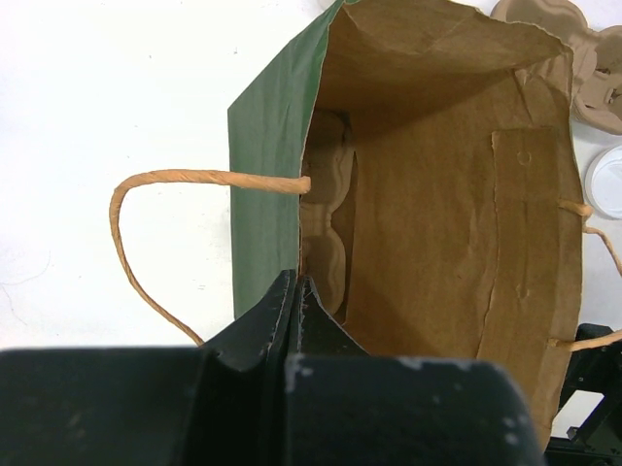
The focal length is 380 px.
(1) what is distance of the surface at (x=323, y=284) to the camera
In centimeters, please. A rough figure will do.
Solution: Approx. 36cm.
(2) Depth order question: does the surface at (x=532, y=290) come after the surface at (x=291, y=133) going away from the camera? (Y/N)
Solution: Y.
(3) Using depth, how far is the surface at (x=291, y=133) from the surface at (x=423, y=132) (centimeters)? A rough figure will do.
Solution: Approx. 15cm.
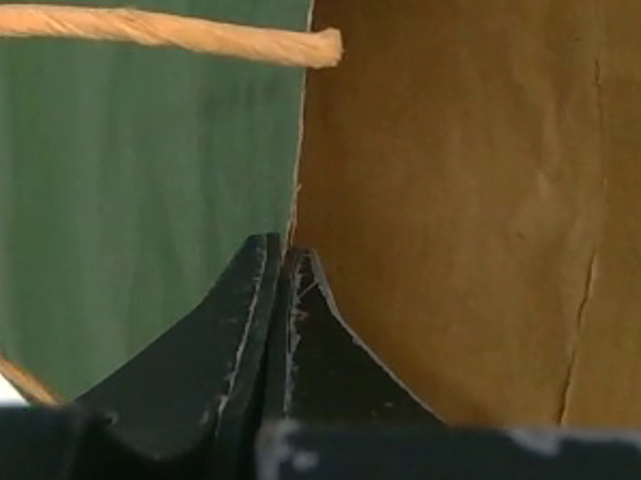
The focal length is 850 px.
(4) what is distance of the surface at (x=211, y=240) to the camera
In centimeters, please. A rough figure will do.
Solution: Approx. 17cm.
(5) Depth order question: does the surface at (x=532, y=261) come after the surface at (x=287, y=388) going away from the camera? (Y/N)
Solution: Y.
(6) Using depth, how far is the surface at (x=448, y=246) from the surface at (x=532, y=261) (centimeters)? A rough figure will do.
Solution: Approx. 4cm.
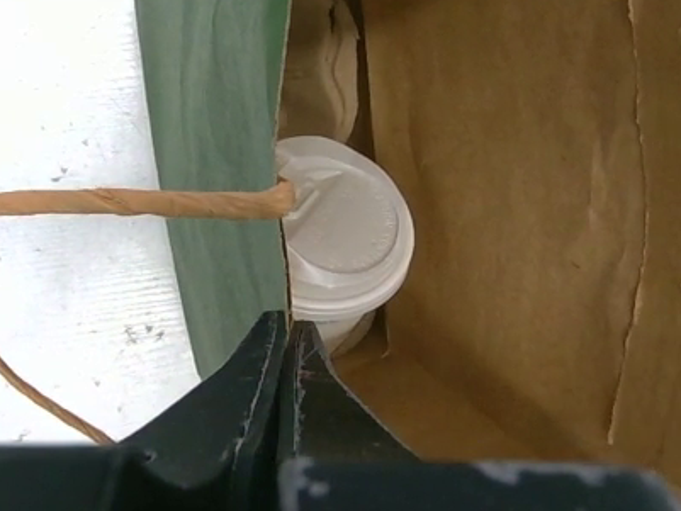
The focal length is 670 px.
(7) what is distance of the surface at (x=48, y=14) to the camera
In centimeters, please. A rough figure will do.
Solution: Approx. 35cm.
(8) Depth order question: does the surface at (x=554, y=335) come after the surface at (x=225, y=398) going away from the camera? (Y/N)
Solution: Y.
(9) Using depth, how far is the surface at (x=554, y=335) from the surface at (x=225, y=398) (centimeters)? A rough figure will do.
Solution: Approx. 20cm.
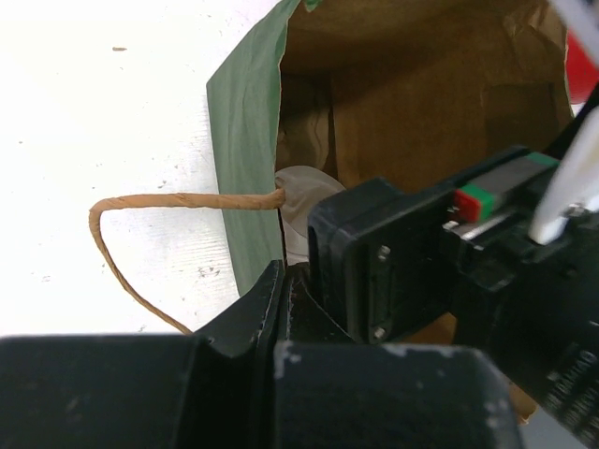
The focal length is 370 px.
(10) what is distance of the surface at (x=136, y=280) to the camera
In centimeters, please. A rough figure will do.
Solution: Approx. 38cm.
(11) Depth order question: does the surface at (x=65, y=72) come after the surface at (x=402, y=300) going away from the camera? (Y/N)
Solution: Y.
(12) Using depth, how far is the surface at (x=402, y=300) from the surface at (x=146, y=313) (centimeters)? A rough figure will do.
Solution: Approx. 36cm.
